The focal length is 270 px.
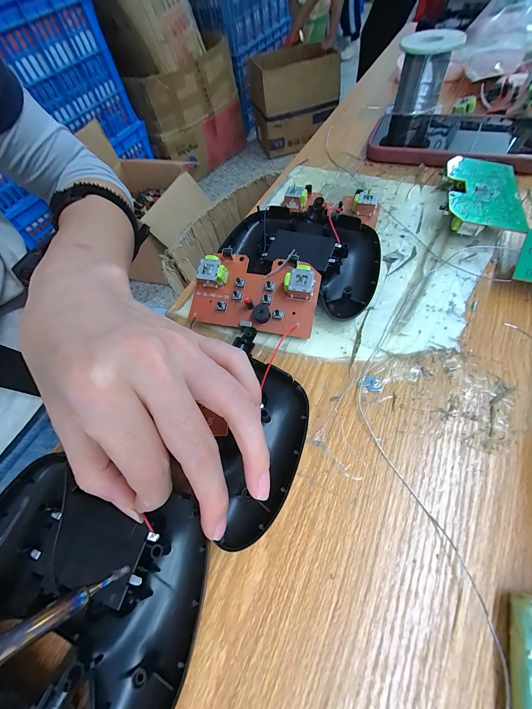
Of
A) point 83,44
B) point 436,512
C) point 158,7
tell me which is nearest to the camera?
point 436,512

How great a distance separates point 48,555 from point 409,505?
0.182 meters

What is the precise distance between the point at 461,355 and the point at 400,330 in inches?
1.52

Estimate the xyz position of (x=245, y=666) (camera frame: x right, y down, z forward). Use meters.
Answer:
(-0.009, 0.134, 0.117)

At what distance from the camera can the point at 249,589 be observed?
130mm

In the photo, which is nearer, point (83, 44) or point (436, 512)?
point (436, 512)

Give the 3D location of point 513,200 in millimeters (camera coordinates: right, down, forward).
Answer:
(196, -122, 216)

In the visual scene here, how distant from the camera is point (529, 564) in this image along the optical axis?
12.3 centimetres

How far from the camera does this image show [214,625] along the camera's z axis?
0.125 m

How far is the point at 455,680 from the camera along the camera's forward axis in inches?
4.26

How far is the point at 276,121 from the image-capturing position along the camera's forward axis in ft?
5.059

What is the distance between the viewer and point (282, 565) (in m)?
0.133

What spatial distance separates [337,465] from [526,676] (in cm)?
9.5

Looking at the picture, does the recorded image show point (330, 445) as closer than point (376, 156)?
Yes

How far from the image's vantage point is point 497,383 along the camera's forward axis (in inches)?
6.44

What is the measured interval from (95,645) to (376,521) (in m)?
0.136

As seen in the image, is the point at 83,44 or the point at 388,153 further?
the point at 83,44

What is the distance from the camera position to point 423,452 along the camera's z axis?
0.151m

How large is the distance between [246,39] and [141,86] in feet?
2.813

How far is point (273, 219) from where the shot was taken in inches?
9.48

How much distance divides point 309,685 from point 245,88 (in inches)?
92.20

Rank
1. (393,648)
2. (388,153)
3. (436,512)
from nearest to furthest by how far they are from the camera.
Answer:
(393,648) → (436,512) → (388,153)

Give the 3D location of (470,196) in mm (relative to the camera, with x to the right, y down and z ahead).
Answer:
(164, -127, 218)
